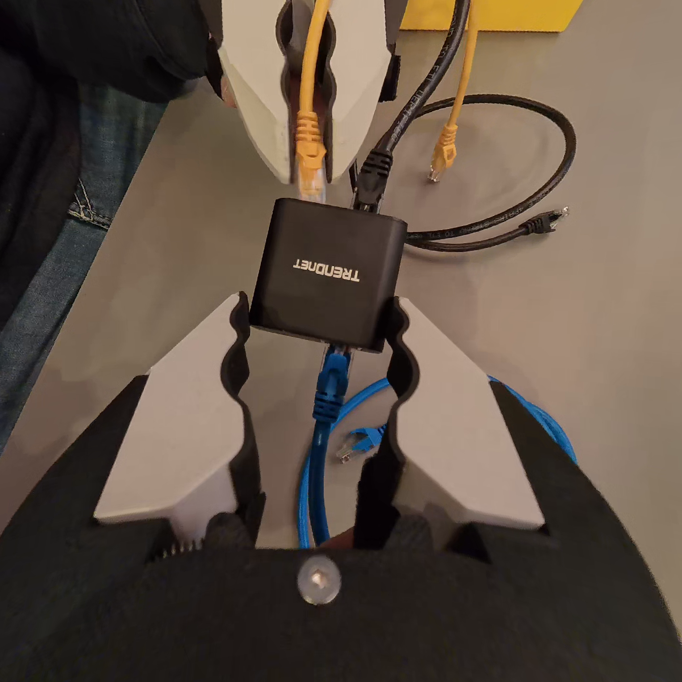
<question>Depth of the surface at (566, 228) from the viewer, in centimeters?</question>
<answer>Estimated at 27.9 cm.</answer>
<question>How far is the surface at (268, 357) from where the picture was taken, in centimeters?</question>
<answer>Close to 24.7 cm.</answer>
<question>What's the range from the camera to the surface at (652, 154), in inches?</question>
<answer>Roughly 11.8 in.</answer>
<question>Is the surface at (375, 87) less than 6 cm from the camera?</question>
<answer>nope</answer>
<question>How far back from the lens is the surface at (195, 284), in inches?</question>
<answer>10.4 in, roughly.</answer>
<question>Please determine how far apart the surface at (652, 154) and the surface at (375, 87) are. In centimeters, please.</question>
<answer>approx 28.3 cm</answer>
